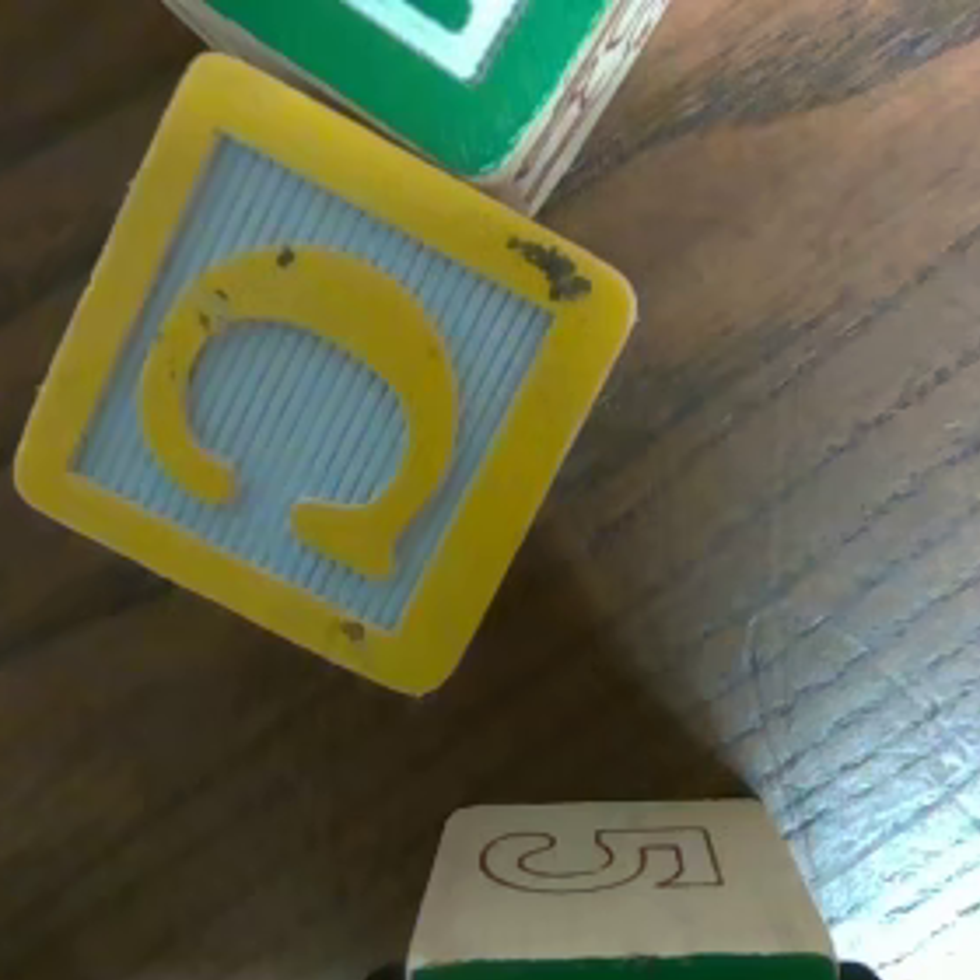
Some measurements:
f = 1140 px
check: width of the yellow-edged block < 60mm?
(A) No (B) Yes
(B)
What's the range from the camera to the yellow-edged block?
(A) 94mm (B) 66mm
(B)
